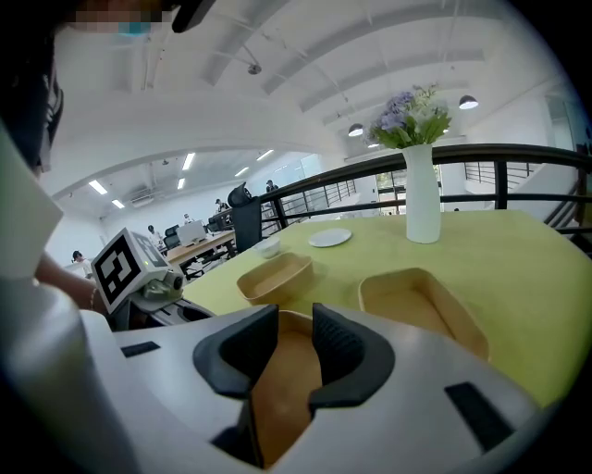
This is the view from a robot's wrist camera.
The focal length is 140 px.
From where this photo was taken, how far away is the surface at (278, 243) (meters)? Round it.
about 0.48 m
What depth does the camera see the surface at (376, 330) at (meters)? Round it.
about 0.06 m
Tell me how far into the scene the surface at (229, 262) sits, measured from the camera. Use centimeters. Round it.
about 54 cm
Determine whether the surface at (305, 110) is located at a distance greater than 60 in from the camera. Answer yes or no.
yes
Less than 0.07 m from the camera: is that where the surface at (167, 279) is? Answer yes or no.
no
